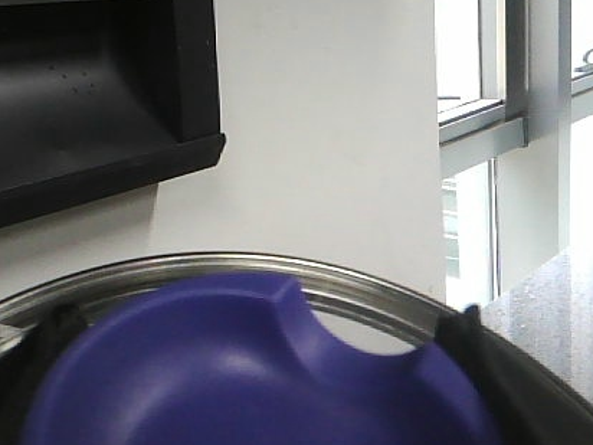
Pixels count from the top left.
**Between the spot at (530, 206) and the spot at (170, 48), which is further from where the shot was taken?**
the spot at (530, 206)

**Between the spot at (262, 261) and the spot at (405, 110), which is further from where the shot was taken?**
the spot at (405, 110)

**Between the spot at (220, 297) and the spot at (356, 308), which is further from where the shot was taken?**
the spot at (356, 308)

